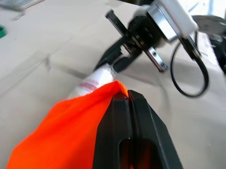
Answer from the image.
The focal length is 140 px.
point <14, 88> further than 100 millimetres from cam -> Yes
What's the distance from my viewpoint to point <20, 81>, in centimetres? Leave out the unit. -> 23.4
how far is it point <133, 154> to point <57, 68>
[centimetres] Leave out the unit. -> 24.4
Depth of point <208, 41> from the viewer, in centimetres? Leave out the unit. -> 43.9
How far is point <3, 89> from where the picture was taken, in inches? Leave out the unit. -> 8.6
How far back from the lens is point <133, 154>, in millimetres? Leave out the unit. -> 61
